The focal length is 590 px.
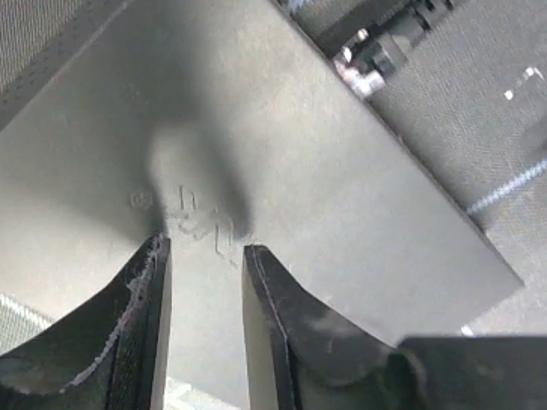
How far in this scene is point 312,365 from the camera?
7.2 centimetres

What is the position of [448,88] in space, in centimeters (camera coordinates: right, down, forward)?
(5.1, -3.4, 17.6)

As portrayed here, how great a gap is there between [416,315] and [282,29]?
0.112 m

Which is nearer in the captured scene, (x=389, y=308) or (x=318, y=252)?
(x=318, y=252)

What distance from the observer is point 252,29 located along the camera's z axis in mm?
122

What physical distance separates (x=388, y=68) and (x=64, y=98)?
78 mm

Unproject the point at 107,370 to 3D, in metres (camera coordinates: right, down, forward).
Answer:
(-0.020, 0.020, 0.072)

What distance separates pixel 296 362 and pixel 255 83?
7.2 centimetres

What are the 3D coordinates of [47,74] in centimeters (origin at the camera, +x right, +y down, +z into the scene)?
(-4.8, -2.8, 12.0)

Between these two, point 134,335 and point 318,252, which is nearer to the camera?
point 134,335

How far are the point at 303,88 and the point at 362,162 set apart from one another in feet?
0.094

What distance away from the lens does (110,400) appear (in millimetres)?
68

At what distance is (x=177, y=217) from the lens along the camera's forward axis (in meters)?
0.147

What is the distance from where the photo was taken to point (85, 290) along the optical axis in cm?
15.3

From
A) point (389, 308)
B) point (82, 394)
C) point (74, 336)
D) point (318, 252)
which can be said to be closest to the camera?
point (82, 394)

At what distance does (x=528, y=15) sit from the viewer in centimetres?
16.8

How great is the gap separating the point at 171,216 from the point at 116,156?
23 millimetres

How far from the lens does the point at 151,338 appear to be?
108 mm

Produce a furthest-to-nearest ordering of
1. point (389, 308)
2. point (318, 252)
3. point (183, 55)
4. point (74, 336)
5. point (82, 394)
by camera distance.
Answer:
1. point (389, 308)
2. point (318, 252)
3. point (183, 55)
4. point (74, 336)
5. point (82, 394)

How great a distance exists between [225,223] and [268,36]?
50 millimetres

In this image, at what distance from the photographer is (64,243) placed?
142mm

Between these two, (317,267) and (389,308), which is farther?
(389,308)

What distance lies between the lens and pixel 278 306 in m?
0.100
